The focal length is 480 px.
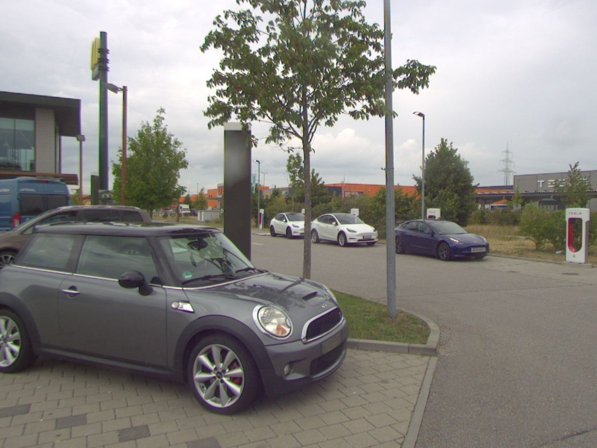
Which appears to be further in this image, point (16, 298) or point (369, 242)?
point (369, 242)

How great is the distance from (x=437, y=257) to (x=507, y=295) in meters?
8.58

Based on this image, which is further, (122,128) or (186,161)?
(186,161)

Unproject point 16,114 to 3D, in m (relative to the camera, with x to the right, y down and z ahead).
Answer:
(-20.24, -7.62, 35.17)

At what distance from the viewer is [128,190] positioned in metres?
18.0

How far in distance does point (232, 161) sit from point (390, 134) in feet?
11.4

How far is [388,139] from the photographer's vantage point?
650cm

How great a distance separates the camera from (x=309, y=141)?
23.0 feet

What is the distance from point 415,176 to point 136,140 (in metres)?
18.0

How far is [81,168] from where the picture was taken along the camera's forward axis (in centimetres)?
2937

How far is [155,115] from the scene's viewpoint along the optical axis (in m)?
18.4

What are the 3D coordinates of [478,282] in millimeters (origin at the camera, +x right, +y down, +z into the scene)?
(4149, 1290, 10810)

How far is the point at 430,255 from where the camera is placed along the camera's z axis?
18.4 meters

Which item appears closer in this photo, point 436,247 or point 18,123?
point 436,247

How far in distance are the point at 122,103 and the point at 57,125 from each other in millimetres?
30971

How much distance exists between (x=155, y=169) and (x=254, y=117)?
11900mm

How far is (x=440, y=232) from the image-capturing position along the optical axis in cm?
1744

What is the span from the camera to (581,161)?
37677mm

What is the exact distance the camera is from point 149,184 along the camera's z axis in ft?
58.3

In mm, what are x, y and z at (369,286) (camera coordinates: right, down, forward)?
(1480, 1237, 9827)

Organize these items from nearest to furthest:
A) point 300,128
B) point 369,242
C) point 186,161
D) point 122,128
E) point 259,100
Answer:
point 259,100
point 300,128
point 122,128
point 186,161
point 369,242

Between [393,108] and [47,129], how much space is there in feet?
119

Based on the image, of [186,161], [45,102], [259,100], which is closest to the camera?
[259,100]
